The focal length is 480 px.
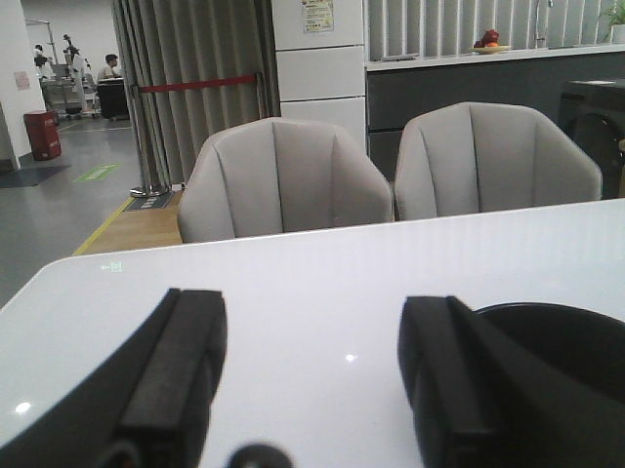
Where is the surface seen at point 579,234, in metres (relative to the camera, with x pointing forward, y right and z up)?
(0.808, 0.445, -0.037)

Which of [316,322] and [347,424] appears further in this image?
[316,322]

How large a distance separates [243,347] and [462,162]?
32.91 inches

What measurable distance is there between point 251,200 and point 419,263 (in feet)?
1.720

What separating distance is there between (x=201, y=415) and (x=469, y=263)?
692 mm

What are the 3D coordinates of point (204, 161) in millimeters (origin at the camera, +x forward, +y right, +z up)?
(1110, -252, 118)

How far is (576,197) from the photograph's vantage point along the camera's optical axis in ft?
3.656

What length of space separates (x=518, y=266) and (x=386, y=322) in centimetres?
25.1

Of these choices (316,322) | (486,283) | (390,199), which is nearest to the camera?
(316,322)

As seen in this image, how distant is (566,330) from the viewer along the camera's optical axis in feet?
1.410

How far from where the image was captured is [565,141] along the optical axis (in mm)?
1135

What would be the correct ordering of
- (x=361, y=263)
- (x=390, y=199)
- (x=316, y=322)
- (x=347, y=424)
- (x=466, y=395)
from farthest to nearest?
1. (x=390, y=199)
2. (x=361, y=263)
3. (x=316, y=322)
4. (x=347, y=424)
5. (x=466, y=395)

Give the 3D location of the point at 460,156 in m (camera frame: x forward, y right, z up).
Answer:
(1.203, 0.368, 0.140)

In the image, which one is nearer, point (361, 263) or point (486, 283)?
point (486, 283)

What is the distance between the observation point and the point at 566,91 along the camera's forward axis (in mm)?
2249

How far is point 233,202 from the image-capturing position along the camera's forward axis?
1.129m

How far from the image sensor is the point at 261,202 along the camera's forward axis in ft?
3.801

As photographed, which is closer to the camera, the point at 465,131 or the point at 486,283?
the point at 486,283

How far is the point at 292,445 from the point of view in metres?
0.418

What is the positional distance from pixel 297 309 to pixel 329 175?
56.1 centimetres

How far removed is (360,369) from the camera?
0.508 m

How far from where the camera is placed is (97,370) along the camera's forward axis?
80 millimetres

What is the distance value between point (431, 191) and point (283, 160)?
369mm
